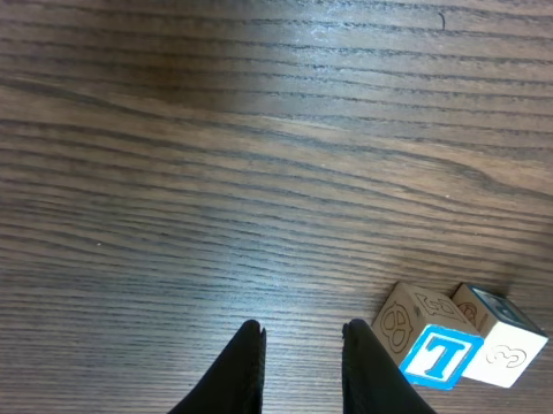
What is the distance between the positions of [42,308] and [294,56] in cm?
14.2

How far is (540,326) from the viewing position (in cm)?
18.8

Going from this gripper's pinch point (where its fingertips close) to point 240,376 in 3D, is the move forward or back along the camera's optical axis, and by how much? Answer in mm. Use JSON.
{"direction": "back", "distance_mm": 29}

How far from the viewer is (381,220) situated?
156mm

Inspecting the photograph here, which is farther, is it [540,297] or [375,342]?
[540,297]

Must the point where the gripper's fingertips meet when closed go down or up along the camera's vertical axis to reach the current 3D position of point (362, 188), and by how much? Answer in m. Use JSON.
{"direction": "up", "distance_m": 0.042}

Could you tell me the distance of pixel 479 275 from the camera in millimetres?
172

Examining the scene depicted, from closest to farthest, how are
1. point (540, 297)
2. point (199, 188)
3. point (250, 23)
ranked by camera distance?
point (250, 23) < point (199, 188) < point (540, 297)

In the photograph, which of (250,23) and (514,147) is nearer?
(250,23)

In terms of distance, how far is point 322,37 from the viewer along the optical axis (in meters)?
0.127

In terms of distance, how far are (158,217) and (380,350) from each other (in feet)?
0.333

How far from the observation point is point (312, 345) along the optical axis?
179 mm

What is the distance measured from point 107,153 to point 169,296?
0.064 m

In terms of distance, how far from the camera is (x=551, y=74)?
0.451 ft

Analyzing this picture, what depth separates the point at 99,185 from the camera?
5.53 inches

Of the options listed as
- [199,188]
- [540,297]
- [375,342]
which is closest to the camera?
[375,342]

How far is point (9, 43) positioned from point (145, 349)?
0.419ft

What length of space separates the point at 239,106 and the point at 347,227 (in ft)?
0.215

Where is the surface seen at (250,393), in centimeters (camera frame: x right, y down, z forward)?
(-0.5, 3.7, 7.5)

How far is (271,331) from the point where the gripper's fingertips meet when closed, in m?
0.082

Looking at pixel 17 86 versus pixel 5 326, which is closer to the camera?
pixel 17 86

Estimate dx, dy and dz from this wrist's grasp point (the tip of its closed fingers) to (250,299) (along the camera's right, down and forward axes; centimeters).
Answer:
(-1.6, 0.7, 7.0)

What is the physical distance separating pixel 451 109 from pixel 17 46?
150 mm

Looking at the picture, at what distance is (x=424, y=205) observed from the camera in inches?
6.10

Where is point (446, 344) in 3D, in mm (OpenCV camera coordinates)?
(69, 56, 147)

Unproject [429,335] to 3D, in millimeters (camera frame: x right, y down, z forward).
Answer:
(60, 51, 144)

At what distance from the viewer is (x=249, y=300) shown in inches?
6.52
